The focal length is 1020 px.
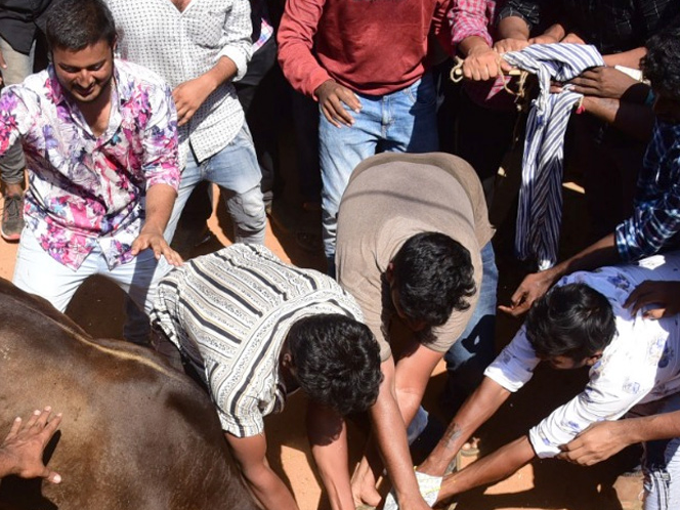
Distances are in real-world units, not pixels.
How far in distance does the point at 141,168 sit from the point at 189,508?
170 centimetres

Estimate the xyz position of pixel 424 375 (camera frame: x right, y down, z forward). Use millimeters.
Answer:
(395, 564, 4749)

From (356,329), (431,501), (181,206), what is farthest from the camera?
(181,206)

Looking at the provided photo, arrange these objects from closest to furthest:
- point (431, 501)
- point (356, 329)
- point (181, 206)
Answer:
point (356, 329)
point (431, 501)
point (181, 206)

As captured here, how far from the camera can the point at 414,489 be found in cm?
452

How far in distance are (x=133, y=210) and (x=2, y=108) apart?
894 mm

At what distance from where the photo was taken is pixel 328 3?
228 inches

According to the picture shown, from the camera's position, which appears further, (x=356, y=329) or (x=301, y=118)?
(x=301, y=118)

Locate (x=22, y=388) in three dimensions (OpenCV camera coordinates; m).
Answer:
(-1.36, 0.57, 4.28)

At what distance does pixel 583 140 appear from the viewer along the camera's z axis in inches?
241

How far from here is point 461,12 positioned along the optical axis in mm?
5776

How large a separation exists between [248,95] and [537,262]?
2183 millimetres

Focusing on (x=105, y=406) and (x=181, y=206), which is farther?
(x=181, y=206)

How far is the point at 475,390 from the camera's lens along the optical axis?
4.94 m

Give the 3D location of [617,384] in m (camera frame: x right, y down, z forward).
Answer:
(1.16, 0.54, 4.28)

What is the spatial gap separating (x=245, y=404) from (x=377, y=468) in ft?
5.50

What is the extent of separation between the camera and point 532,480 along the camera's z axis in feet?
18.5

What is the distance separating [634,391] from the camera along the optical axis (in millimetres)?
4305

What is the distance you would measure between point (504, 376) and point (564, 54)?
1656 mm

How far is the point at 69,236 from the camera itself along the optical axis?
5110 mm

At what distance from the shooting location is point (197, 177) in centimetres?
595

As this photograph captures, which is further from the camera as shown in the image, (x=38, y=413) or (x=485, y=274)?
(x=485, y=274)

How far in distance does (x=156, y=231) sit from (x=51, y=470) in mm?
1177
